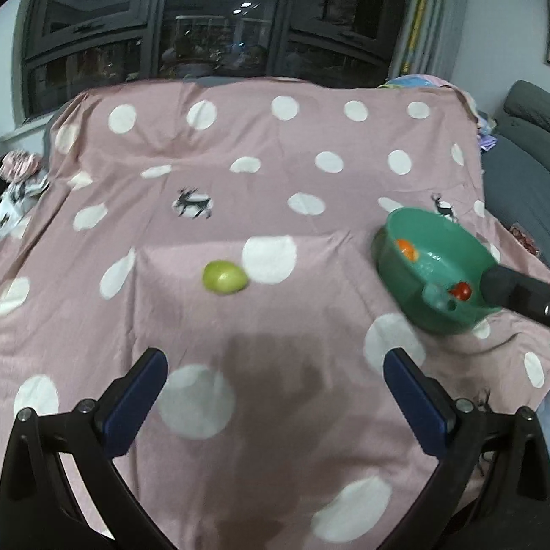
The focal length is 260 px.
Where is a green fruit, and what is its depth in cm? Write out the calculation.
Pixel: (222, 277)
Opposite edges: (203, 272), (248, 283)
Size in the image = √((248 − 203)² + (283 − 272)²) = 46 px
Actual size ≈ 5.0 cm
Distance from the camera = focal length × actual size ÷ size in the image = 260 × 5.0 ÷ 46 = 28.3 cm
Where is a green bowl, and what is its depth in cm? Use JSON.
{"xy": [452, 257], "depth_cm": 36.7}
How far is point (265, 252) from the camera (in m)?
0.318
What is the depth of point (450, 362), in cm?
24.0
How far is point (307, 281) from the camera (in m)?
0.317
